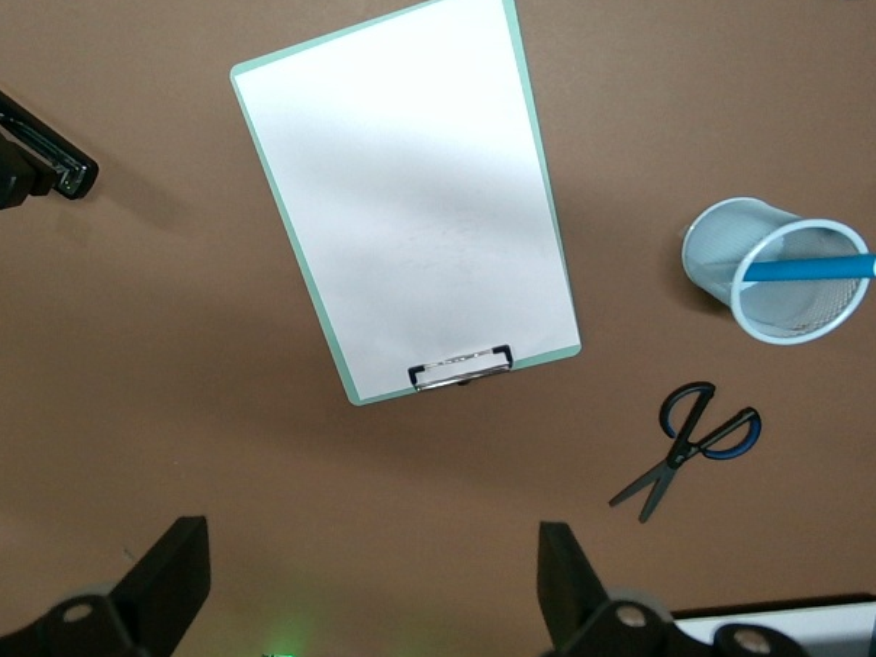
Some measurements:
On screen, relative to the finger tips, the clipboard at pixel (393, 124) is higher.
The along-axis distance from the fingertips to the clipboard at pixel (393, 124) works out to 12 in.
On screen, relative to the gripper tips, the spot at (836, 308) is higher.
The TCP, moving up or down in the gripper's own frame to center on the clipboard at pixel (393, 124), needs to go 7 in up.
